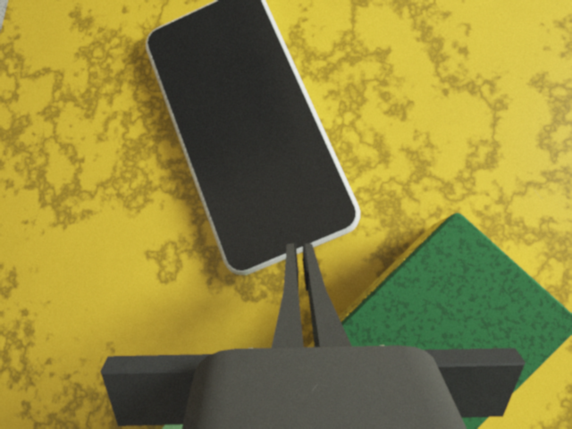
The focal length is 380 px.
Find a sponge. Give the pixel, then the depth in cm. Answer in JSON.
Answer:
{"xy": [458, 301], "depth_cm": 14.5}

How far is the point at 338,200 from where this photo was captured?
0.184 metres

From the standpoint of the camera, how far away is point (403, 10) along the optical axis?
0.670ft

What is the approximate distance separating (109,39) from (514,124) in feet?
0.756

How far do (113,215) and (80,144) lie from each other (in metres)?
0.048

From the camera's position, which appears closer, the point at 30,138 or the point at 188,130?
the point at 188,130

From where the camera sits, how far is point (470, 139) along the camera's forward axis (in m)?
0.189

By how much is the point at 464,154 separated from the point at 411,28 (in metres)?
0.074

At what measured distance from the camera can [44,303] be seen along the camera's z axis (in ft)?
0.672

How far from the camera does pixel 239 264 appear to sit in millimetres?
186

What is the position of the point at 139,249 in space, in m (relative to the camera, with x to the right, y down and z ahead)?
(-0.078, 0.019, 0.202)

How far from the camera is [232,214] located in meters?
0.190

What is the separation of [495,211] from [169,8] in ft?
0.698

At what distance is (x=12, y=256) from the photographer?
8.34 inches

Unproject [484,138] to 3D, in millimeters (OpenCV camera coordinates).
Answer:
(99, -38, 188)

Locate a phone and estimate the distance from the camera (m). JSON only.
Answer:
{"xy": [249, 134], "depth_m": 0.196}

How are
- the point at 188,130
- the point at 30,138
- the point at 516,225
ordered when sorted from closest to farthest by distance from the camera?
the point at 516,225 → the point at 188,130 → the point at 30,138

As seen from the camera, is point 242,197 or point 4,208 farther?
point 4,208

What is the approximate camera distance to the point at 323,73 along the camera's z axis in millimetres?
205
